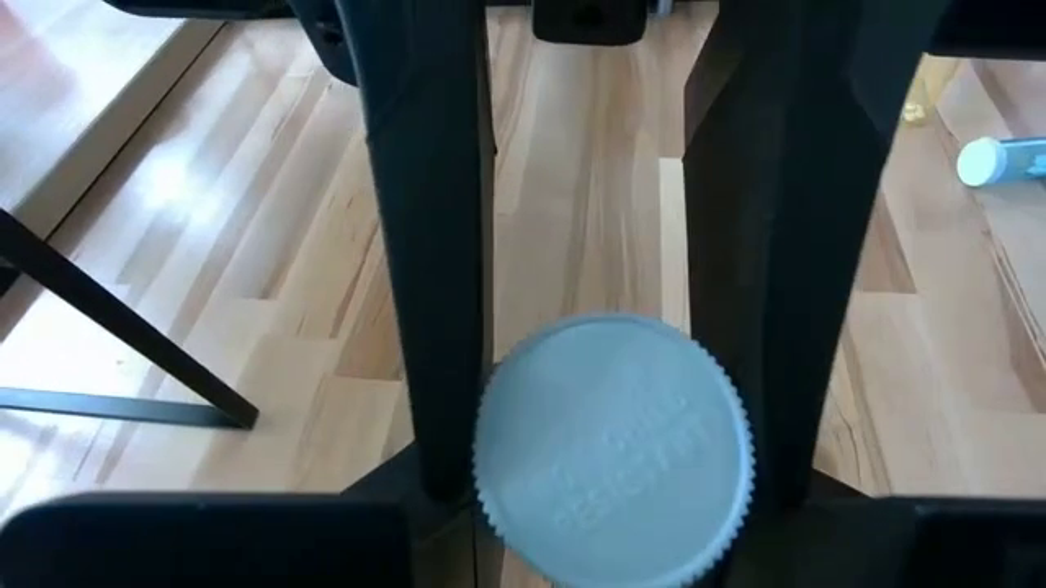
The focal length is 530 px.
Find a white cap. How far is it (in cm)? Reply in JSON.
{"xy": [615, 459], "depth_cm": 6.1}
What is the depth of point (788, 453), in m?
0.060
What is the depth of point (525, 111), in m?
0.389
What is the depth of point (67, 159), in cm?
16.6
